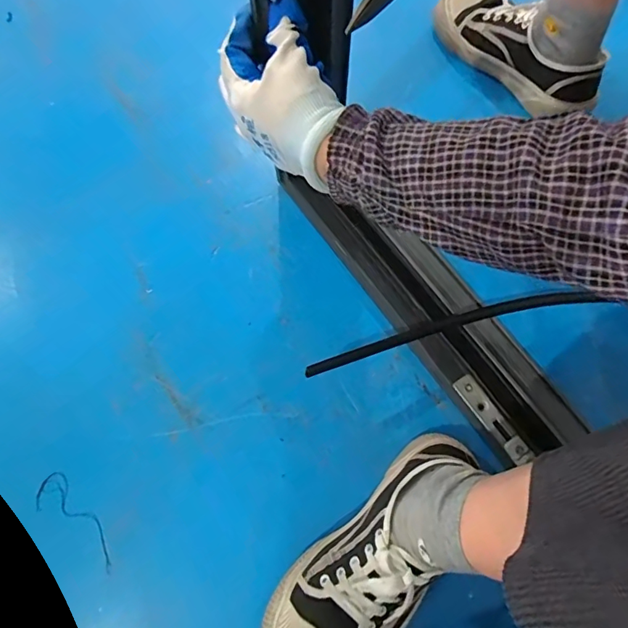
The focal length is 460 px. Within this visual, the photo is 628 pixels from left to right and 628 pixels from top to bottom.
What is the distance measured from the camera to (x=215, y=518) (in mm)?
446

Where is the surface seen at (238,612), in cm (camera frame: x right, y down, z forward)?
(-6.8, 26.9, 41.8)

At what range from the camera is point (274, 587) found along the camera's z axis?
0.421 m

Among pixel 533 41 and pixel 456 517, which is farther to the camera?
pixel 533 41

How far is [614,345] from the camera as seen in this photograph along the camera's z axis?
495mm

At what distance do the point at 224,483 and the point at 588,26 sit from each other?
60.9 cm

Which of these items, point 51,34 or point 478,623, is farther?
point 51,34

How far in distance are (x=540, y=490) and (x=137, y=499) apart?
36.4 centimetres

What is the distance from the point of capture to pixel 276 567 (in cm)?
42.8

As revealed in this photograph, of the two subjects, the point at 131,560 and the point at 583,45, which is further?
the point at 583,45

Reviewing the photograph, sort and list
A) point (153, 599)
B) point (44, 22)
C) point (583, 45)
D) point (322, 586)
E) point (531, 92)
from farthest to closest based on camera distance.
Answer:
point (44, 22) > point (531, 92) > point (583, 45) > point (153, 599) > point (322, 586)

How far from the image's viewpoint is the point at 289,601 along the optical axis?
397 millimetres

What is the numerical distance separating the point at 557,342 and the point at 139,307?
1.523 ft

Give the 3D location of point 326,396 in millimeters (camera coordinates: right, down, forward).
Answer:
(13, 87, 487)

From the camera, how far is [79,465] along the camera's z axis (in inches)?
17.98

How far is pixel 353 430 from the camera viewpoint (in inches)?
18.75

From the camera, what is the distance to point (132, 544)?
1.438 ft

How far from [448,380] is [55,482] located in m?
0.402

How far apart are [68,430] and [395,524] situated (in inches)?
12.95

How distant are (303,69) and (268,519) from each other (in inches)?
15.28

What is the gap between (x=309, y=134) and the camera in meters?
0.310

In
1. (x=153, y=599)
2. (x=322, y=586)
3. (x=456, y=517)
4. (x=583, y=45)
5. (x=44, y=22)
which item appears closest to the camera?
(x=456, y=517)

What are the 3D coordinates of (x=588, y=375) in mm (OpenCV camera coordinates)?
(291, 65, 490)
